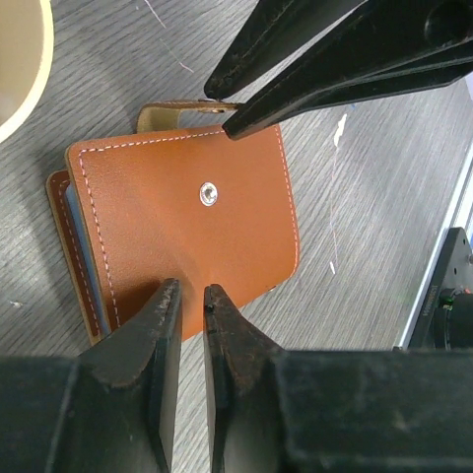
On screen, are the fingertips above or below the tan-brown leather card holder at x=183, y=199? below
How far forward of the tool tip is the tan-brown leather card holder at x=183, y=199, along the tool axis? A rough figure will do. 1 inch
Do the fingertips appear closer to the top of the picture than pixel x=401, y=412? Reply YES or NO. YES
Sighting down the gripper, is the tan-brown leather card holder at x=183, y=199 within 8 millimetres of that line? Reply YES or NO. NO
